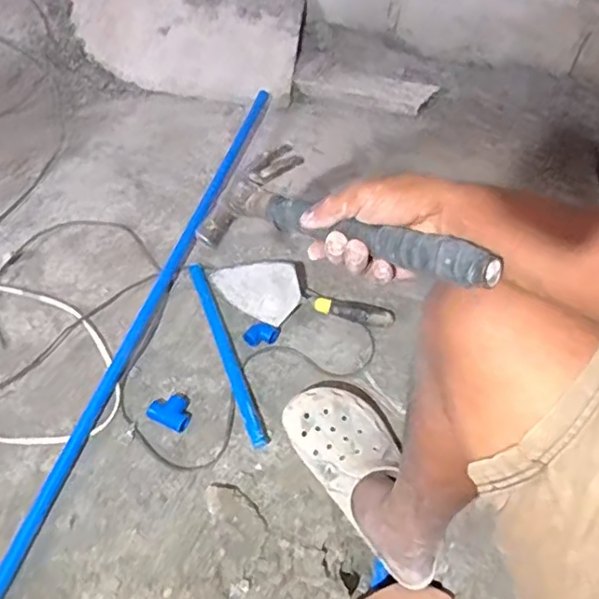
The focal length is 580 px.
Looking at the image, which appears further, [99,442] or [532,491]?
[99,442]

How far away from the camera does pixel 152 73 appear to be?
1.26 m

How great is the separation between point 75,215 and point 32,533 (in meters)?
0.56

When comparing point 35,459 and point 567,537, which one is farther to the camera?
point 35,459

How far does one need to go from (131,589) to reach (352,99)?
103.4 cm

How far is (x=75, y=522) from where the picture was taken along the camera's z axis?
73.9 centimetres

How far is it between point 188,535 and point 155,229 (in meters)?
0.54

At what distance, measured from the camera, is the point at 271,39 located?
1.26 m

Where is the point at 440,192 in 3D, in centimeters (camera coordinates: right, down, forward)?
(10.2, -7.7, 41.6)

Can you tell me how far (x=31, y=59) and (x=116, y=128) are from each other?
0.810ft

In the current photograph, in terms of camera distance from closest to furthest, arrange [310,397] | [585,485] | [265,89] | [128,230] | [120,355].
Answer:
[585,485] < [310,397] < [120,355] < [128,230] < [265,89]

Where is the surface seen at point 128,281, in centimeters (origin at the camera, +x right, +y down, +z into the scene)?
(-28.9, -3.1, 97.1)

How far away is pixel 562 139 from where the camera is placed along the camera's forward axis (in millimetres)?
1203

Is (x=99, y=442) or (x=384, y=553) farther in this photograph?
(x=99, y=442)

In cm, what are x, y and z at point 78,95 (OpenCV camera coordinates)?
(-47.0, -43.4, 122.7)

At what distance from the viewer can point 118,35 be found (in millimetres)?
1289

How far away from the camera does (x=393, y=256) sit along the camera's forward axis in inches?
16.60

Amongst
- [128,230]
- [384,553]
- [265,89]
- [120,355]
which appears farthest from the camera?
[265,89]

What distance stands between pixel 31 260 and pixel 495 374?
82.3 centimetres

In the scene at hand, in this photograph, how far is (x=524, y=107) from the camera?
1.26m

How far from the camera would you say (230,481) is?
0.78 meters

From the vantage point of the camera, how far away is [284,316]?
903 mm

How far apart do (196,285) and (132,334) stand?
129mm
